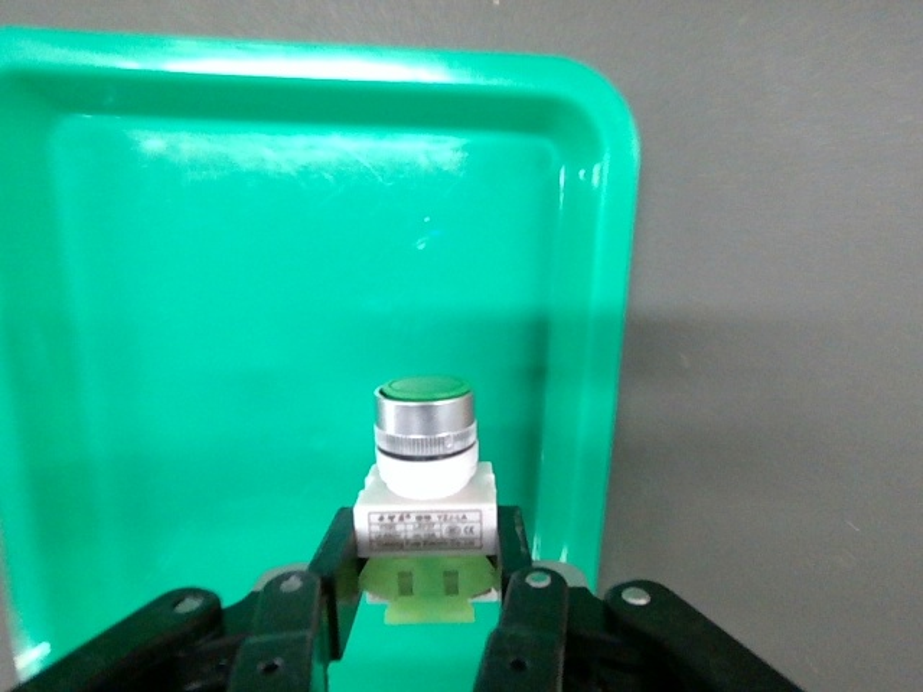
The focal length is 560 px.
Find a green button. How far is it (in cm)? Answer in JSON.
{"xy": [437, 388], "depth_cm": 15.6}
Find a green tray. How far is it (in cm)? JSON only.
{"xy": [254, 231], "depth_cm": 23.9}
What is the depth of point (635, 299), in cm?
25.3
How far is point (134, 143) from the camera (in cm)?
22.9
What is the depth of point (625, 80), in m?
0.231
